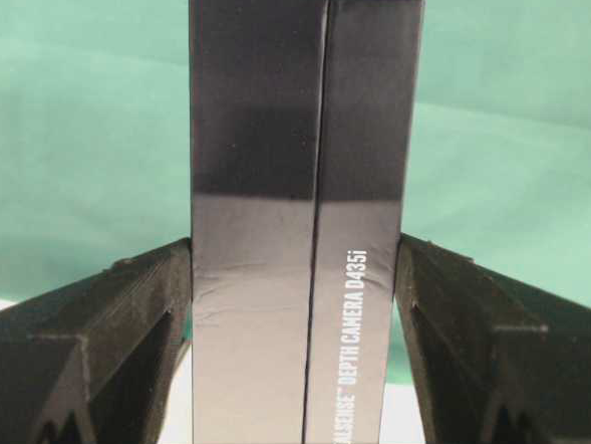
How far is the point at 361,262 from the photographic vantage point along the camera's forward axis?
0.156 metres

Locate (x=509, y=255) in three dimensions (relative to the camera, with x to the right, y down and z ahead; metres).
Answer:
(0.169, 0.027, 0.516)

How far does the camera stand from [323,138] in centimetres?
14.2

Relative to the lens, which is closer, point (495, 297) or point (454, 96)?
point (495, 297)

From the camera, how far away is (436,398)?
12.4 centimetres

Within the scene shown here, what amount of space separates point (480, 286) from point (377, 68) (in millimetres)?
52

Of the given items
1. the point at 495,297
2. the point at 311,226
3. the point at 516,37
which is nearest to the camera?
the point at 495,297

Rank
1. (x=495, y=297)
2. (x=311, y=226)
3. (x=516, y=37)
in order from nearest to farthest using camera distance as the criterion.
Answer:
(x=495, y=297)
(x=311, y=226)
(x=516, y=37)

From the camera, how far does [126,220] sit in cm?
54.1

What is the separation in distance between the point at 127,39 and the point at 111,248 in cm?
17.3

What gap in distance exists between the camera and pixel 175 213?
53.4 cm

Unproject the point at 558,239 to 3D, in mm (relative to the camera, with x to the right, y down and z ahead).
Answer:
(205, 14, 507)

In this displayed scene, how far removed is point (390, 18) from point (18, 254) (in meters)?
0.503

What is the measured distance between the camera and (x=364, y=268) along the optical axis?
0.157 metres

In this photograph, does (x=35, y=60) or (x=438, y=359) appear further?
(x=35, y=60)

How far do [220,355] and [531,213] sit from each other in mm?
394

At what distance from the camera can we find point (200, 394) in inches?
6.71

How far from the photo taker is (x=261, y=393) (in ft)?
0.566

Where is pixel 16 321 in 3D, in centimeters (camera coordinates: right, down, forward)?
(-4.1, 1.5, 9.6)

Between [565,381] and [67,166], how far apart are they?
1.662 feet

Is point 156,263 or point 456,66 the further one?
point 456,66

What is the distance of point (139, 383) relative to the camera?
0.404 feet

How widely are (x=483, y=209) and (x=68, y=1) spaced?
34.5cm
